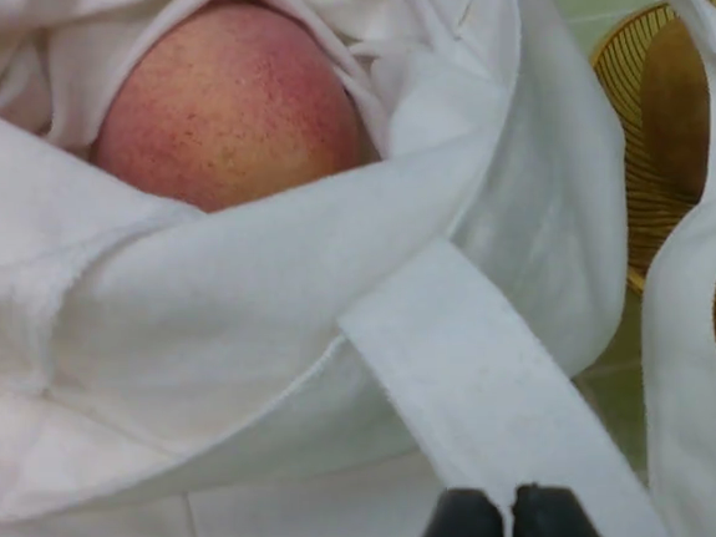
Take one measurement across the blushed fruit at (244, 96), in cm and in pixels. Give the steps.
True span ≈ 7.2 cm
Edges: (92, 148), (331, 68)
Span in pixels = √((331 − 92)² + (148 − 68)²) = 252 px
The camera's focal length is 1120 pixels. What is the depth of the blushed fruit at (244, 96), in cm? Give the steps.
Depth = focal length × true span ÷ span in pixels = 1120 × 7.2 ÷ 252 = 32.0 cm
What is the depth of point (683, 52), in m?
0.355
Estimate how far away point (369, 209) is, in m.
0.201
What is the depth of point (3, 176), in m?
0.201
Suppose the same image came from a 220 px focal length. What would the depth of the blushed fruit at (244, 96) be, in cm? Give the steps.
Depth = focal length × true span ÷ span in pixels = 220 × 7.2 ÷ 252 = 6.3 cm
